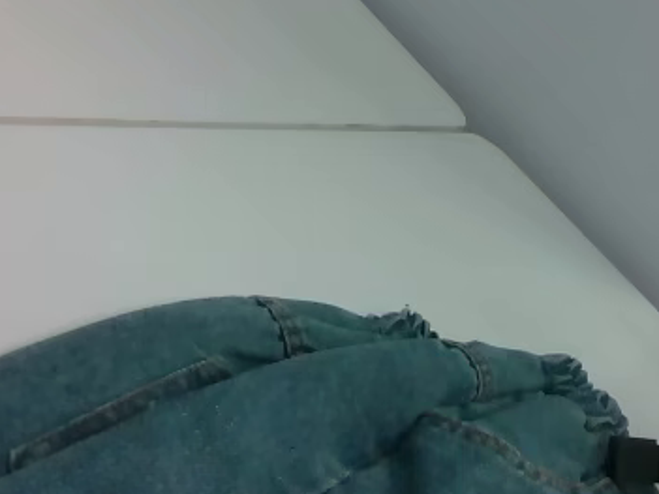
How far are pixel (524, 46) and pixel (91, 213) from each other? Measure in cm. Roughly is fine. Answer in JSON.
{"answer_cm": 47}
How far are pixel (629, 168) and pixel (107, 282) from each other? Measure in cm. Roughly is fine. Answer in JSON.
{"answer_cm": 49}
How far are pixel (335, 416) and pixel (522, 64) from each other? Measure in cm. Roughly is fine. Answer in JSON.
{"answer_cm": 50}
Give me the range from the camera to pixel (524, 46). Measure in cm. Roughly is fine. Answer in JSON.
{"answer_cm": 84}
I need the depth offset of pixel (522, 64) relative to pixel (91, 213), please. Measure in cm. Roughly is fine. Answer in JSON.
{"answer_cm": 39}
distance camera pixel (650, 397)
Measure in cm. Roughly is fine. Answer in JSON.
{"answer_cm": 65}
